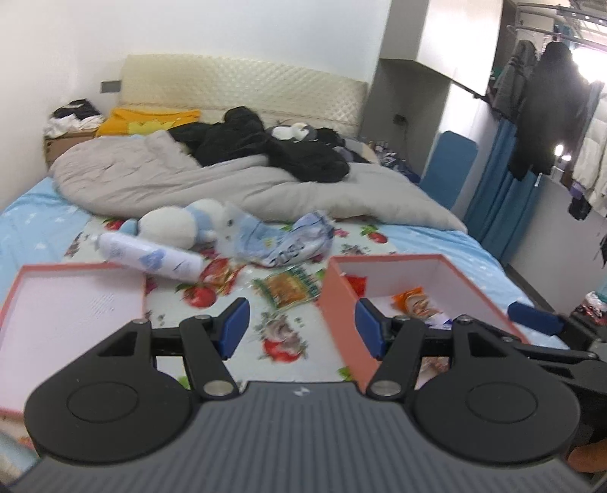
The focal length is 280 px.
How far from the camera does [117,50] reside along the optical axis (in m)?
1.389

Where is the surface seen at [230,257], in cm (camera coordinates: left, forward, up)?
(16.4, 61.4, -4.3)

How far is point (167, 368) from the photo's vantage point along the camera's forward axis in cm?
36.8

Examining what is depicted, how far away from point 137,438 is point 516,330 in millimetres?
580

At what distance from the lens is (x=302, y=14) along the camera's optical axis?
1599mm

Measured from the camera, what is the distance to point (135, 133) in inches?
53.01

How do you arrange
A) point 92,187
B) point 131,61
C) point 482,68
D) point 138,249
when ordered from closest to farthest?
1. point 138,249
2. point 92,187
3. point 131,61
4. point 482,68

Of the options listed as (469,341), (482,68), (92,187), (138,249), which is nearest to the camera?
(469,341)

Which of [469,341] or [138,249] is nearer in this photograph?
[469,341]

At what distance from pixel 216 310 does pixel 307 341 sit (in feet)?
0.583

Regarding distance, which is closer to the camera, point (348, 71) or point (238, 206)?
point (238, 206)

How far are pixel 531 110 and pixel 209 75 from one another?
77.47 inches

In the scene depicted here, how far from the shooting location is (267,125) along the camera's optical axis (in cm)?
186.8

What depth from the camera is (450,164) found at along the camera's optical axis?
5.761ft

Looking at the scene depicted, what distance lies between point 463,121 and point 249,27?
173.2 cm

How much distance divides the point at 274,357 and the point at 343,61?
2.132 meters

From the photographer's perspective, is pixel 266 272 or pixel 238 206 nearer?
pixel 266 272

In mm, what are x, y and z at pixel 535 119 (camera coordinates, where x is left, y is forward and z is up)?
(-1168, 983, 600)

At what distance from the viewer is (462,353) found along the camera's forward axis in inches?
2.77

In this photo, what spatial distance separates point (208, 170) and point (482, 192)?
2.380m

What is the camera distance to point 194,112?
166.7cm

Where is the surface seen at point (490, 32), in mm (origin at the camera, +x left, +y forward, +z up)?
(-1436, 1390, 1590)

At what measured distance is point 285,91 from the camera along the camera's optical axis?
72.07 inches
